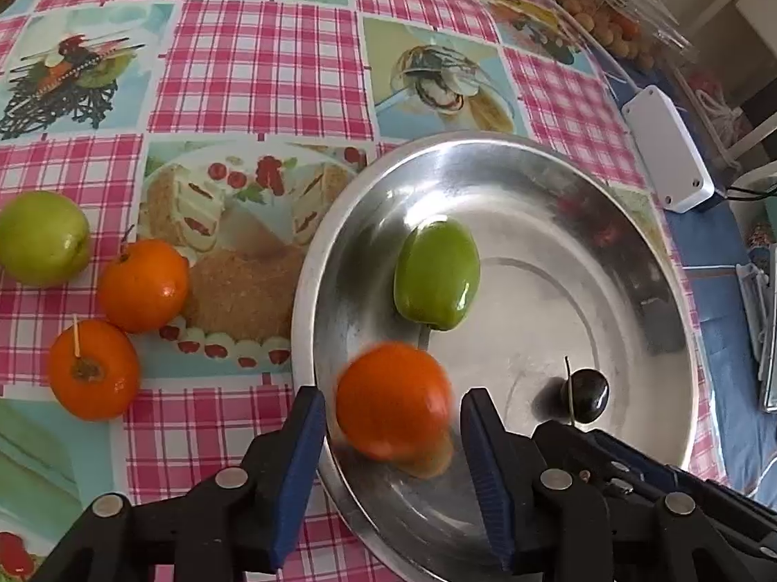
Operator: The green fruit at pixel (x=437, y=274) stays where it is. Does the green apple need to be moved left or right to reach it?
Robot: right
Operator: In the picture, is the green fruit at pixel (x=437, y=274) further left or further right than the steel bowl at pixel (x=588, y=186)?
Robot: left
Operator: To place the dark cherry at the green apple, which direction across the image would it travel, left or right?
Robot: left
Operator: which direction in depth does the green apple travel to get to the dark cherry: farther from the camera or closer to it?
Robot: farther
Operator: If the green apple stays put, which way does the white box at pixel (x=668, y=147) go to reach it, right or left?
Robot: left
